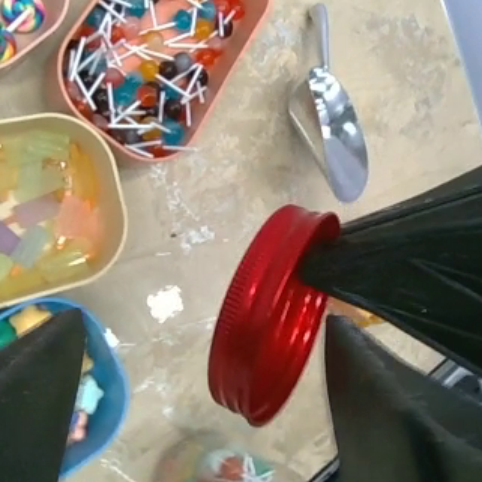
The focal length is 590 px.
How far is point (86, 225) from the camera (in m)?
0.376
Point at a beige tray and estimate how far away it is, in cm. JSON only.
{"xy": [80, 131], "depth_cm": 35.2}
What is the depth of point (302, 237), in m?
0.173
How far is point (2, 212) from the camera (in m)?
0.355
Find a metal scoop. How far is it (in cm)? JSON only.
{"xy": [323, 116], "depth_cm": 44.5}
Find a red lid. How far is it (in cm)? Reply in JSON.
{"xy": [250, 329], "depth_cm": 16.0}
